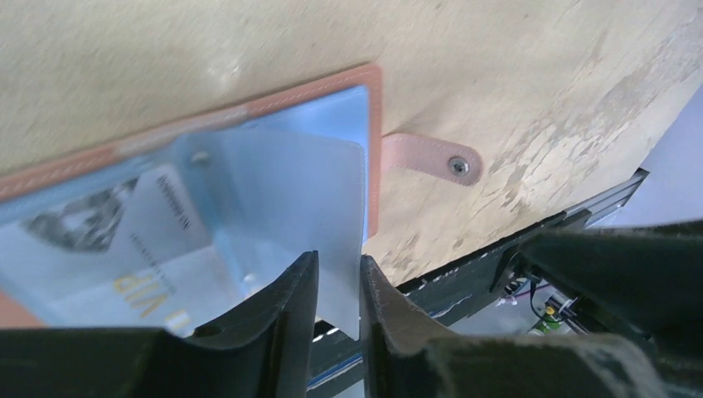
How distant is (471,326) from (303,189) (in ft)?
1.442

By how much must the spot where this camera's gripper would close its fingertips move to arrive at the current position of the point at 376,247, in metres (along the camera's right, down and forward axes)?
(0.021, 0.006, 0.090)

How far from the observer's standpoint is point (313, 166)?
0.419 feet

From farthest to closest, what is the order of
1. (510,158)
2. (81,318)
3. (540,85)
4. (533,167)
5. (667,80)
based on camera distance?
(667,80) → (533,167) → (510,158) → (540,85) → (81,318)

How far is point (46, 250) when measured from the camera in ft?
0.369

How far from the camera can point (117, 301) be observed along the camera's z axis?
0.137 metres

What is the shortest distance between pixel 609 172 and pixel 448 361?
0.563 meters

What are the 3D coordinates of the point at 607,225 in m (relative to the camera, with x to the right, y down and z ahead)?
(0.463, 0.044, 0.653)

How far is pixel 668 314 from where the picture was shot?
141 mm

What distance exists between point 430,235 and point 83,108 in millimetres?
228

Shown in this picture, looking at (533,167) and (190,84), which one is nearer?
(190,84)

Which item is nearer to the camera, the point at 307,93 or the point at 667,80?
the point at 307,93

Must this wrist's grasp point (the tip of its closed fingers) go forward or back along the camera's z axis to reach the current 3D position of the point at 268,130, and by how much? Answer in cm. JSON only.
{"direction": "back", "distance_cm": 2.0}

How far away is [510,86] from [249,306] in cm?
20.2

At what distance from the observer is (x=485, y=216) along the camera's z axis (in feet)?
1.037

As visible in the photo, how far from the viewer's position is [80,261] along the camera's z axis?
0.120m

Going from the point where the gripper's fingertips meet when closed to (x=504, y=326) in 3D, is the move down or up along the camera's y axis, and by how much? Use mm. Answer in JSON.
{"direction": "down", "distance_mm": 176}

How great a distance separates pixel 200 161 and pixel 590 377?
0.126 m

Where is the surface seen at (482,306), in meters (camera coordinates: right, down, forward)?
(0.166, 0.138, 0.469)

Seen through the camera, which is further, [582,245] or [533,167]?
[533,167]

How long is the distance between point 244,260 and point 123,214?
5.6 cm

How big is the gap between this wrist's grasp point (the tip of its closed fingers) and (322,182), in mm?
37

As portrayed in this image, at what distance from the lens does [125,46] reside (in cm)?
9.7

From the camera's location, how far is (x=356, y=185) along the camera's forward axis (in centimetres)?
12.9

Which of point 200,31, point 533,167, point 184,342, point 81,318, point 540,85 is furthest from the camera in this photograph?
point 533,167

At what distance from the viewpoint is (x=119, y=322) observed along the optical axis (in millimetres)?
144

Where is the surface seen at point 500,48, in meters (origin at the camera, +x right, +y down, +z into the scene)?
(0.077, -0.083, 0.191)
